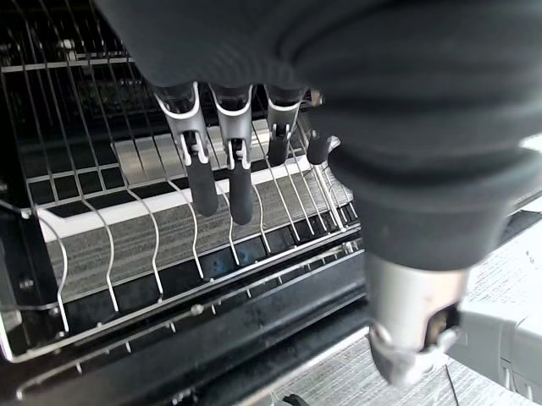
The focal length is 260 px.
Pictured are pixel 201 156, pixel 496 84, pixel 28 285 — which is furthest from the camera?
pixel 28 285

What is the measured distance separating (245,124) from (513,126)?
109 mm

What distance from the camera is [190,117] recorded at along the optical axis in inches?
4.46

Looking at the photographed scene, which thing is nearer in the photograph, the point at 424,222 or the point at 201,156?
the point at 424,222

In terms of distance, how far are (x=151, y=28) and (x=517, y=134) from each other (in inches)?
3.28

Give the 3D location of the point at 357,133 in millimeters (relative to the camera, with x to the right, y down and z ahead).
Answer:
(19, -20, 62)

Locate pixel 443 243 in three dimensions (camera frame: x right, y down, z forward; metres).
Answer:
(0.040, 0.006, 0.064)

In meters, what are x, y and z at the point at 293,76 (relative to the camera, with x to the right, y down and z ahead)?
(0.004, -0.037, 0.069)

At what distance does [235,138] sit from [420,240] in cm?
10.4

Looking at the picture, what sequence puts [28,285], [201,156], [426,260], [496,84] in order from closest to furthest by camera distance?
[496,84]
[426,260]
[201,156]
[28,285]

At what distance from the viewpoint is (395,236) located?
7.0cm

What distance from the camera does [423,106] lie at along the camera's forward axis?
51 mm

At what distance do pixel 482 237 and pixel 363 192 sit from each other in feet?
0.100

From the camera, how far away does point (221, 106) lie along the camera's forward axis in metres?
0.123

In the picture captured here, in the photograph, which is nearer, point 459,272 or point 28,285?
point 459,272

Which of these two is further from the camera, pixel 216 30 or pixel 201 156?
pixel 201 156

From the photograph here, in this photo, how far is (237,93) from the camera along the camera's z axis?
113mm

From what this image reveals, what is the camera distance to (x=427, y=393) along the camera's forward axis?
0.806m

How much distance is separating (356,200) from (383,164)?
0.016 meters

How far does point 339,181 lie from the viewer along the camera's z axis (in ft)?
0.254

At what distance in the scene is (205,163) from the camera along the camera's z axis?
129 mm

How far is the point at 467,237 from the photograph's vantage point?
0.064 metres
